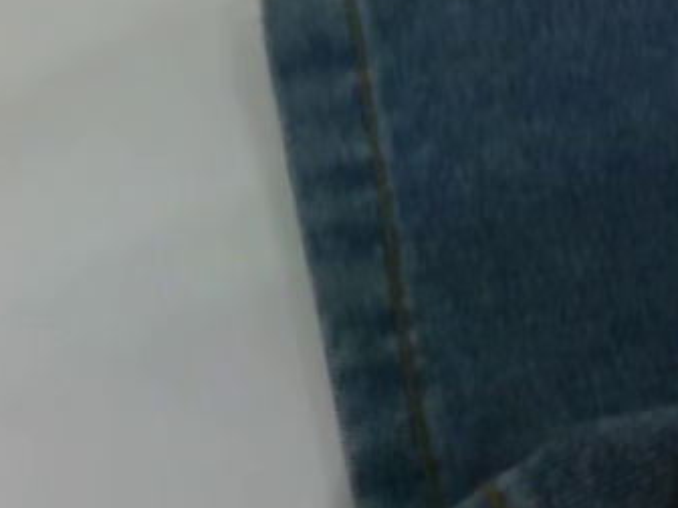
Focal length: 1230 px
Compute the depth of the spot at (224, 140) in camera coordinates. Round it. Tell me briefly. 9 inches.
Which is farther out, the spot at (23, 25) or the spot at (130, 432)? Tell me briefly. That would be the spot at (23, 25).
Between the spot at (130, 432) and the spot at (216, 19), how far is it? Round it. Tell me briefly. About 3 inches apart.
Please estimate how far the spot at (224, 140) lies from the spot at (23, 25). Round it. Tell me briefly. Estimated: 2 inches.
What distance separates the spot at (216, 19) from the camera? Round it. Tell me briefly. 9 inches.
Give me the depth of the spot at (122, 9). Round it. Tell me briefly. I'd say 9 inches.
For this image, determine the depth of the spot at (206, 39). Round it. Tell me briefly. About 9 inches from the camera.
